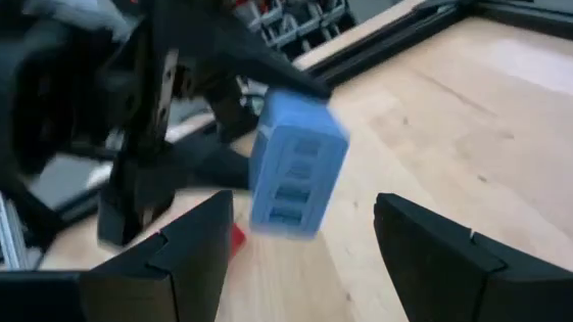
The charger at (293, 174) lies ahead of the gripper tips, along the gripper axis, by 1.1 centimeters.
